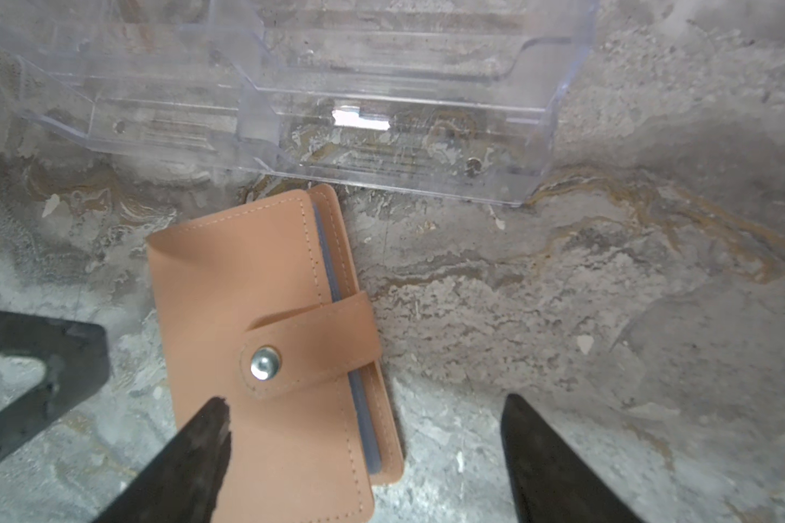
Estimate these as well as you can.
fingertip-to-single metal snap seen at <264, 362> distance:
4.5 cm
